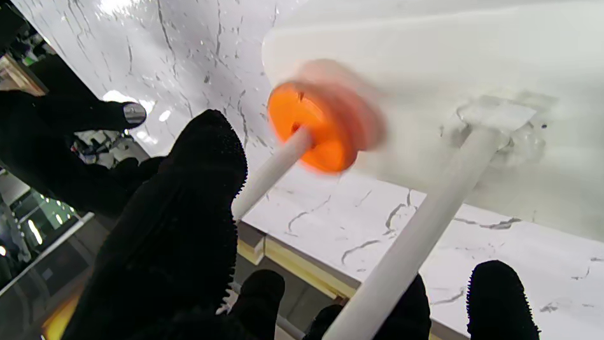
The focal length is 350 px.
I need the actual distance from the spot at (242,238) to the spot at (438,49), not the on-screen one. About 80.6 centimetres, straight-line.
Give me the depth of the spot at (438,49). 10.8 centimetres, roughly.
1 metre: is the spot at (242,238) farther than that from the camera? No.
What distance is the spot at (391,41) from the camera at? Around 11.7 centimetres.
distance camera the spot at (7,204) Around 469.2 centimetres.
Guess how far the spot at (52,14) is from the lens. I'd estimate 49.0 centimetres.
